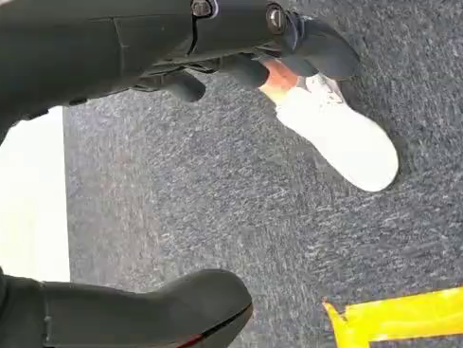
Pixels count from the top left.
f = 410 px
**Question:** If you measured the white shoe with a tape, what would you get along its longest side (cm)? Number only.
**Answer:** 21

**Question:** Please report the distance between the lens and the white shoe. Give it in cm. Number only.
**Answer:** 63

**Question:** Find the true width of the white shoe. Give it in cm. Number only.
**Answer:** 9

